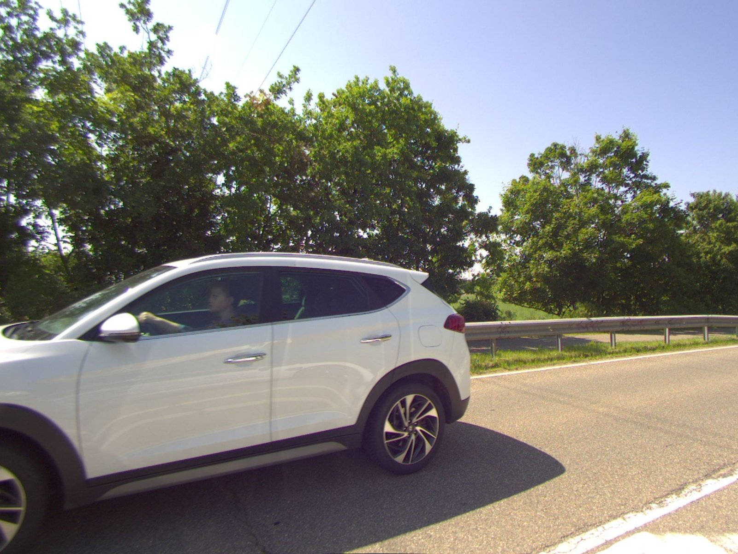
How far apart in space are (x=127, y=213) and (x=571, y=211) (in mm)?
17181

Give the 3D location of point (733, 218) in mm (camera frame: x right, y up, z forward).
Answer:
(20208, 3097, 24747)

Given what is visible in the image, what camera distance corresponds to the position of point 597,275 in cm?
1974

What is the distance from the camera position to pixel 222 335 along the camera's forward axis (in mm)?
2971

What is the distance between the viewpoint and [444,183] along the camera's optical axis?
14434 millimetres

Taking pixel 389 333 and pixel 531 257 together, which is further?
pixel 531 257

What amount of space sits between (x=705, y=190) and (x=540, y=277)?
48.5 feet

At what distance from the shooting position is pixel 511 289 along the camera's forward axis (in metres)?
21.8

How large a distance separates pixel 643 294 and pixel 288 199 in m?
20.0

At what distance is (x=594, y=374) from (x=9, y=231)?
12851 mm

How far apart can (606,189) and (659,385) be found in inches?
783

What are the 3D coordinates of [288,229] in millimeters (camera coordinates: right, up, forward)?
(-3086, 1759, 17447)

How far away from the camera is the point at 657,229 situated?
20.6m

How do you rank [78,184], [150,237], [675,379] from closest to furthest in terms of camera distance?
1. [675,379]
2. [78,184]
3. [150,237]

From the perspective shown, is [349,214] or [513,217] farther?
[513,217]

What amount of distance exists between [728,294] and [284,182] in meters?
25.1

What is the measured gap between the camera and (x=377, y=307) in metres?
3.54

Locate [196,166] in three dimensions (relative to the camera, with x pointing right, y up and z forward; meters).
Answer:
(-4.08, 2.51, 10.85)

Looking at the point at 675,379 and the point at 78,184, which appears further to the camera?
the point at 78,184

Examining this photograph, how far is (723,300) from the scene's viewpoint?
80.2ft

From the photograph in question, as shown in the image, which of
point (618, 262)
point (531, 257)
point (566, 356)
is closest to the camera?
point (566, 356)

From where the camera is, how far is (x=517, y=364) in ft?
13.6

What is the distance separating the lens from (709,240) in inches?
1040
